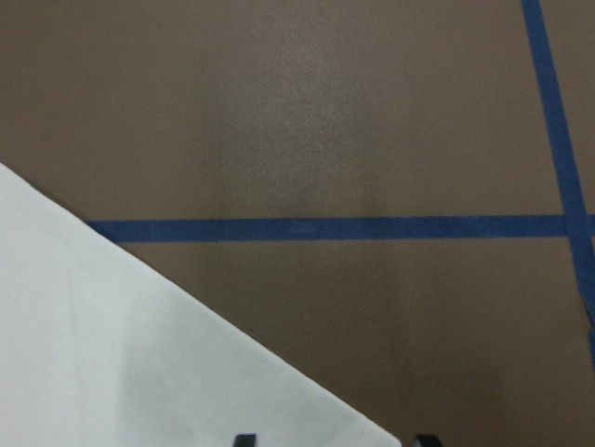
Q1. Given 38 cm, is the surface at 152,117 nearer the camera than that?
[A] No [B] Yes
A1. [B]

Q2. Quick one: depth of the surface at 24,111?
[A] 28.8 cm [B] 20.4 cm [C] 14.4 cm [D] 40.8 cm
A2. [B]

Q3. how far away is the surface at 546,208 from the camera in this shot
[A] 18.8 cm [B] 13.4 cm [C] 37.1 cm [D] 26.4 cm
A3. [A]

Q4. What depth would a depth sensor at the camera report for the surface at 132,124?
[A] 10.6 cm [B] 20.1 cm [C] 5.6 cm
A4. [B]

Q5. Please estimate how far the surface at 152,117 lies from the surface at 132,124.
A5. 1.0 cm

